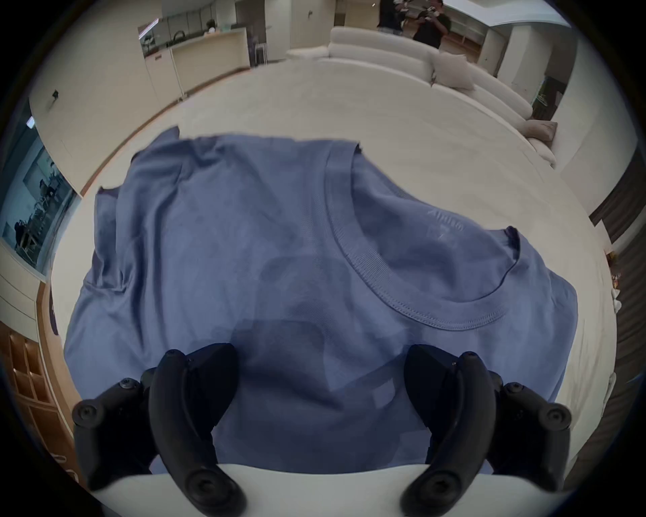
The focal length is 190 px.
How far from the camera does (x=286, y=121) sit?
177mm

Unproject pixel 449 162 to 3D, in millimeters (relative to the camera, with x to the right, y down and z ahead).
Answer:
(134, -103, 157)

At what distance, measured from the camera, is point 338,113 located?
0.187 meters

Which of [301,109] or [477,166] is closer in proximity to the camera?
[477,166]

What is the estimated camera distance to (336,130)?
0.166 meters

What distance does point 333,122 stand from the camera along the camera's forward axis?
0.575 feet

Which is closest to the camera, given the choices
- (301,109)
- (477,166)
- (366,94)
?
(477,166)

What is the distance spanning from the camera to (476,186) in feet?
0.470

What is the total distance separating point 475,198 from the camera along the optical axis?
13.5 centimetres

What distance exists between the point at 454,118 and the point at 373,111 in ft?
0.632

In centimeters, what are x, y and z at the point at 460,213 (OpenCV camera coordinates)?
(10.9, -3.6, 12.4)

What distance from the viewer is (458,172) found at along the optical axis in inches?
5.89

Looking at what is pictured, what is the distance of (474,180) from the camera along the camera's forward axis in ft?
0.484

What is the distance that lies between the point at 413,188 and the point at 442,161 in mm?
72

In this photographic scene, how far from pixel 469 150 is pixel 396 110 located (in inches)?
4.65

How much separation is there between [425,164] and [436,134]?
0.096 m

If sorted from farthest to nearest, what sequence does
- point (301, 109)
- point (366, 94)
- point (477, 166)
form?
point (366, 94) → point (301, 109) → point (477, 166)

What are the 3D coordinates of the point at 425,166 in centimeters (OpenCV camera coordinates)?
(9.4, -8.6, 14.7)

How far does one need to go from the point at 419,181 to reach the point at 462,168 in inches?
3.11

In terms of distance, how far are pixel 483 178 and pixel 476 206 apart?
0.066m

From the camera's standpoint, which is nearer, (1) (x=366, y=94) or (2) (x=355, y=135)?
(2) (x=355, y=135)

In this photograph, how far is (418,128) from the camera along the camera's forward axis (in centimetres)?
18.6

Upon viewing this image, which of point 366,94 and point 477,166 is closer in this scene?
point 477,166
